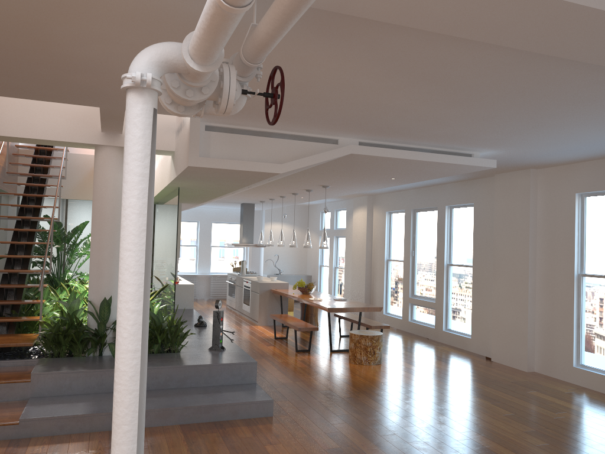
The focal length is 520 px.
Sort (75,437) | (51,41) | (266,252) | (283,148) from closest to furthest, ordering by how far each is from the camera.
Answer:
1. (51,41)
2. (75,437)
3. (283,148)
4. (266,252)

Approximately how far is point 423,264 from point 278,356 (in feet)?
11.8

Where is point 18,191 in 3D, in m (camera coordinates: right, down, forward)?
(-4.90, -0.61, 9.04)

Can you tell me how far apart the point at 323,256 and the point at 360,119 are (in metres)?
9.85

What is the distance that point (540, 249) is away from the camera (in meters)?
6.96

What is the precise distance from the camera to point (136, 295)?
5.82ft

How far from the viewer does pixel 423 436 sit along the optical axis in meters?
4.44

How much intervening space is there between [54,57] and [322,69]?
1667 mm

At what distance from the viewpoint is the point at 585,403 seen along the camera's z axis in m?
5.58

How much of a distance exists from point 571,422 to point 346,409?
6.92ft

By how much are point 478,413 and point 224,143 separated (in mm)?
3587

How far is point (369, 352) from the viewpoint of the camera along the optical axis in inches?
277

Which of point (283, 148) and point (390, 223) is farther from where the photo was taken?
point (390, 223)

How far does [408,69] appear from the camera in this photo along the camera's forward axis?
3.27 metres

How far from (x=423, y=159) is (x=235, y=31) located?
10.7 ft

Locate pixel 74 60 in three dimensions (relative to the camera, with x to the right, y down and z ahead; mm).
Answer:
(-1434, -1048, 3289)

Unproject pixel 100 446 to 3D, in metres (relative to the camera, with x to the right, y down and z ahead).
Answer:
(-1.55, 1.68, 4.02)

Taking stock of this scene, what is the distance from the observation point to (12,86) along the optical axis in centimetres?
390

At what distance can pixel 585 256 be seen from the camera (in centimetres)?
644

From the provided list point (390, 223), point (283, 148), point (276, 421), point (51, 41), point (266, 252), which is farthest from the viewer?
point (266, 252)

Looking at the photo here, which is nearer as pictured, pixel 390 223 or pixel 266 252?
pixel 390 223

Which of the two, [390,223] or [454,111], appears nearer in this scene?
[454,111]

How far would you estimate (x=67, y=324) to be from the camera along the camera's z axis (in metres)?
5.53
